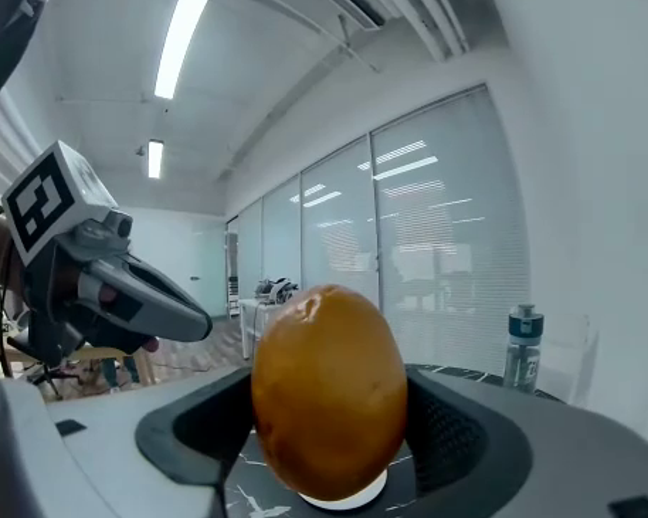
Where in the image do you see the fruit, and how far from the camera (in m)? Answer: column 329, row 390, 0.05 m
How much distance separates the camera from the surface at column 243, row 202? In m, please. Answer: 3.93
